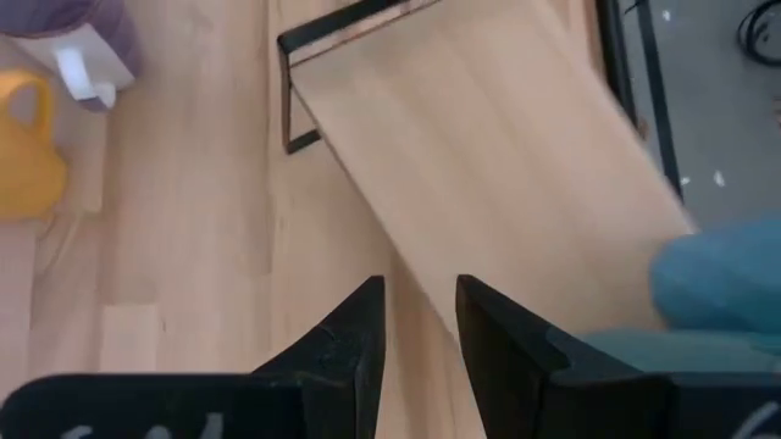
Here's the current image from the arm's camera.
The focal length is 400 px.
### Would pushing the handle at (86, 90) toward the gripper mean moving it rightward in the camera's view? Answer in JSON.
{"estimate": "yes"}

### Holding the lavender ribbed mug still, which way must the gripper be shifted, right or left as the camera sees it, to end up at the lavender ribbed mug? Answer in JSON.
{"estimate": "left"}

### To get closer to the lavender ribbed mug, which way should the gripper slide sideways in the camera's view, left or right? Answer in JSON.
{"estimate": "left"}

### From the camera's view, is it false that the handle is to the right of the gripper? Answer in JSON.
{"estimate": "yes"}

